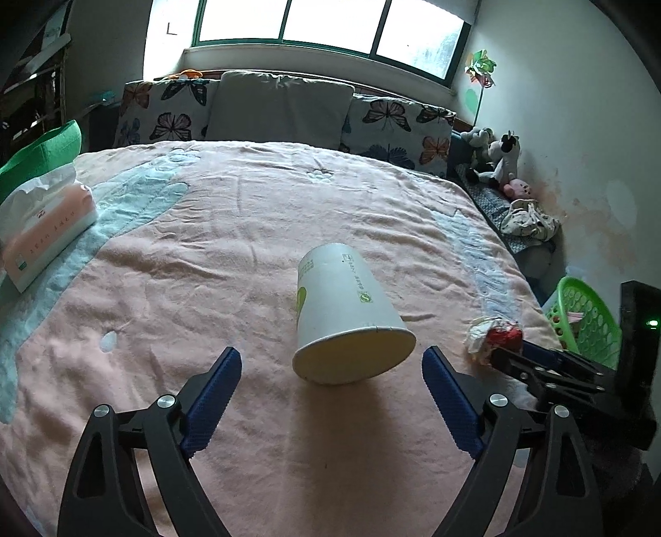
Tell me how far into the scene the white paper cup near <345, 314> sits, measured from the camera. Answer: The depth of the white paper cup near <345, 314> is 0.131 m.
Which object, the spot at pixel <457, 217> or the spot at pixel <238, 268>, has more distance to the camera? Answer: Of the spot at pixel <457, 217> and the spot at pixel <238, 268>, the more distant from the viewpoint is the spot at pixel <457, 217>.
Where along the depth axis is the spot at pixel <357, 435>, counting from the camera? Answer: The distance between the lens and the spot at pixel <357, 435> is 0.143 m.
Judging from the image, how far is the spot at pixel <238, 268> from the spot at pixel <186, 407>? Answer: Taking depth into account, the spot at pixel <238, 268> and the spot at pixel <186, 407> are 0.162 m apart.
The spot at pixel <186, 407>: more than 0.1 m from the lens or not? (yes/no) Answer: no
